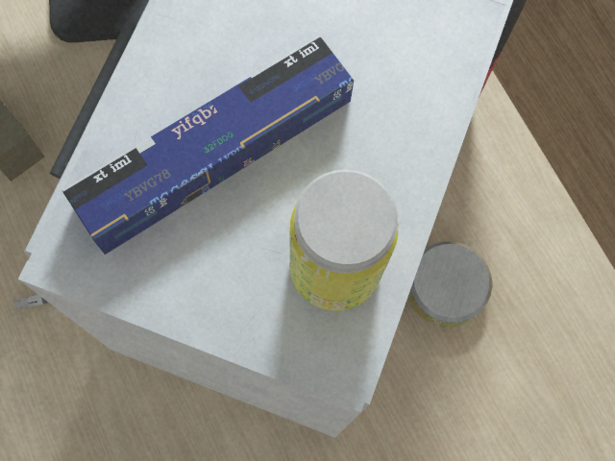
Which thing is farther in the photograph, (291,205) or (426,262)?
(426,262)

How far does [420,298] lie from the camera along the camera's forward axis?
2.826ft

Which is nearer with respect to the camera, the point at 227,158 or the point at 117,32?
the point at 227,158

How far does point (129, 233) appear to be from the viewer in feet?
1.881

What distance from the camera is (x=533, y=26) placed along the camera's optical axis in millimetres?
1526

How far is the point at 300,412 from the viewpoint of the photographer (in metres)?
0.728

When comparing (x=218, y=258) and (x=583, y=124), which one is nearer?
(x=218, y=258)

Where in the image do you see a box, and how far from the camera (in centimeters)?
(209, 144), 56.7 centimeters

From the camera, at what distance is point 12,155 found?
882 mm

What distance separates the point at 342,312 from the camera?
57.2 centimetres

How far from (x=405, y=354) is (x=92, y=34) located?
1.635 ft

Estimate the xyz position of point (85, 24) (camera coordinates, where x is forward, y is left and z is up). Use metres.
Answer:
(0.969, 0.253, 0.234)

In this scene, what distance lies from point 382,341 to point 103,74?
32.7 centimetres

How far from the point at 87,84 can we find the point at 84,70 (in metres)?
0.019

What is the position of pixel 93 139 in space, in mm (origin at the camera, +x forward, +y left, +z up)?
(604, 151, 64)

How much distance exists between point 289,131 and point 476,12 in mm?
175

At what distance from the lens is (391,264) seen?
0.583 m

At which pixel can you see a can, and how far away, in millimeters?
[451, 284], 866 millimeters

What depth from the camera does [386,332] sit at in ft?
1.868
